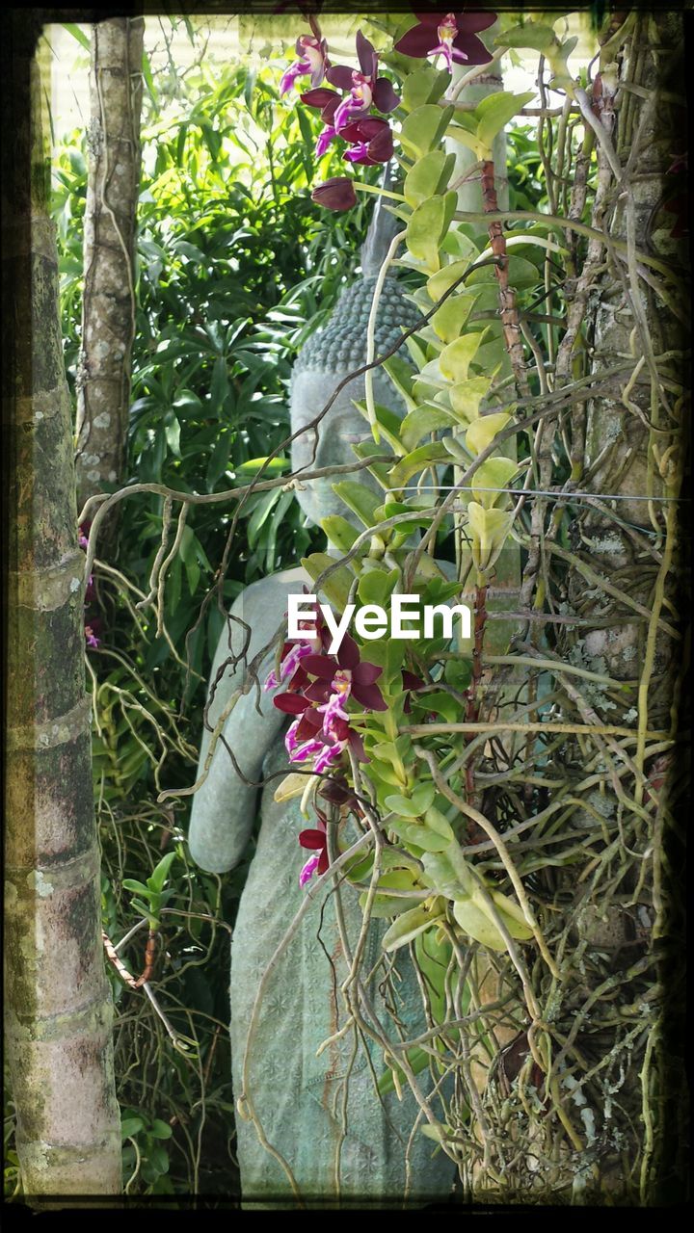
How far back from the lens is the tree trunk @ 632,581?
Around 1.47m.
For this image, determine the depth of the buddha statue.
Around 1.59m.
